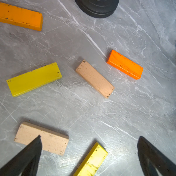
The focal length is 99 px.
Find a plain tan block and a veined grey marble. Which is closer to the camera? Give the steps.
Plain tan block: pixel (50, 141), depth ≈ 17.9 cm
Veined grey marble: pixel (151, 106), depth ≈ 25.4 cm
Comparison: 17.9 < 25.4
Answer: plain tan block
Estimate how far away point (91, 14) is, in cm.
22.9
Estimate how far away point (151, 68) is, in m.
0.264
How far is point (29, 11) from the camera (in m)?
0.188
